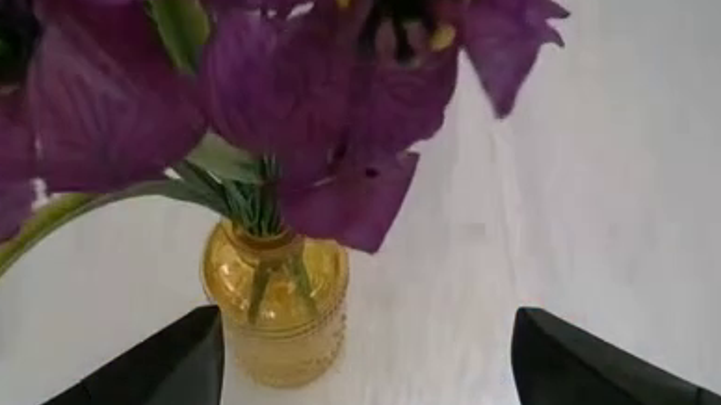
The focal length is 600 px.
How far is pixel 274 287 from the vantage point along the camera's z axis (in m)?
0.236

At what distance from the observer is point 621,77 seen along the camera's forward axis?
0.435 metres

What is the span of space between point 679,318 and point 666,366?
31mm

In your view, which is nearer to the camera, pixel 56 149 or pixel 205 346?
pixel 56 149

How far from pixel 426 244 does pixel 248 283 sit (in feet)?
0.494

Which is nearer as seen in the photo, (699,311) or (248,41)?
(248,41)

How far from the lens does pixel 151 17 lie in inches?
2.15

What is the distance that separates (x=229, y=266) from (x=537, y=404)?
6.27 inches

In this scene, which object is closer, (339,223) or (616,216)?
(339,223)

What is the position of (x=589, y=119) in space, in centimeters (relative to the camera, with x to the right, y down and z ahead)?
(15.1, -5.4, 41.4)

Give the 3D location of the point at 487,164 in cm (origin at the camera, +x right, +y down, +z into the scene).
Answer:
(8.0, -2.4, 39.2)

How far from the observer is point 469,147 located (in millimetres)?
398

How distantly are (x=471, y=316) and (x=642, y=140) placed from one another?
174 mm

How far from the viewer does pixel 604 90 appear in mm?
428

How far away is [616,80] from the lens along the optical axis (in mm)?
433

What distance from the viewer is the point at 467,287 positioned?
34.6 centimetres

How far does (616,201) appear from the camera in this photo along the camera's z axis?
38.0 centimetres

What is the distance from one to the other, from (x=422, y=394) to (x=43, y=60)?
0.290 metres

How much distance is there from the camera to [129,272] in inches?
13.45

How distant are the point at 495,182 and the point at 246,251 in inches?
8.14

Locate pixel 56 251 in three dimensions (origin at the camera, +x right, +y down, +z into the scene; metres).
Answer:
(-0.182, 0.029, 0.346)

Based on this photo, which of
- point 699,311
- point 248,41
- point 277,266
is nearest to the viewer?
point 248,41

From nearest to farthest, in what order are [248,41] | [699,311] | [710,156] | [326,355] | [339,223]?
[248,41] < [339,223] < [326,355] < [699,311] < [710,156]
